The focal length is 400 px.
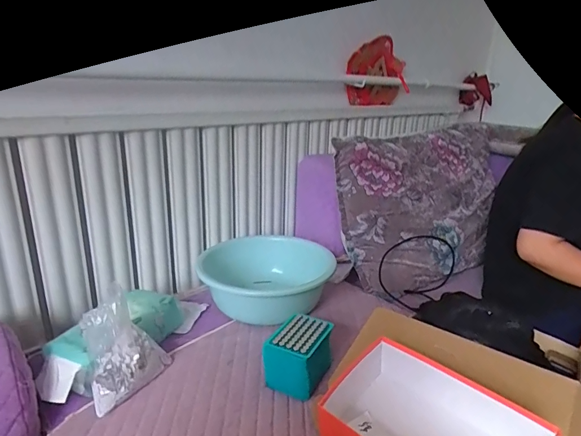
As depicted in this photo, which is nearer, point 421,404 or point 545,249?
point 421,404

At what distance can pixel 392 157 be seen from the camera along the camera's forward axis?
1.131 metres

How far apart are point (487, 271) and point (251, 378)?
0.725 m

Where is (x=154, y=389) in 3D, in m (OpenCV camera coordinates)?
(-0.265, 0.335, 0.783)

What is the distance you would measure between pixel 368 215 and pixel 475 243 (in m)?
0.396

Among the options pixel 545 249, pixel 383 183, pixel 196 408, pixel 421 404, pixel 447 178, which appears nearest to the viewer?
pixel 421 404

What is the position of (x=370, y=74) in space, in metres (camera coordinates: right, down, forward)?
(0.276, -0.497, 1.392)

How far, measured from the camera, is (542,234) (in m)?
0.916

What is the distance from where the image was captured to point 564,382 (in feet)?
2.253

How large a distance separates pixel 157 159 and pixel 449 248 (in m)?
0.869

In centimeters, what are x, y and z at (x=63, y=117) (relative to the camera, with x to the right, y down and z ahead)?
(-43.8, -19.3, 77.6)

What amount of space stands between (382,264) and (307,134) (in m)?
0.480

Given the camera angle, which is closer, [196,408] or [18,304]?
[196,408]

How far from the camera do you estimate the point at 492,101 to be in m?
1.976

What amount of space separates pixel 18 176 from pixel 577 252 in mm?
1271

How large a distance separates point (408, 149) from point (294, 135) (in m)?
0.345

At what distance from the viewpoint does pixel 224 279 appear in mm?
1112

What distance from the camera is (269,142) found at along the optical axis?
1186mm

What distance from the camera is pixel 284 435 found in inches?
27.19

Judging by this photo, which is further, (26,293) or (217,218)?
(217,218)

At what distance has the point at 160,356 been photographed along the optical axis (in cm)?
82.7

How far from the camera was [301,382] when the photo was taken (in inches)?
30.03

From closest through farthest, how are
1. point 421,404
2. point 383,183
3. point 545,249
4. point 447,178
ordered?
point 421,404 → point 545,249 → point 383,183 → point 447,178
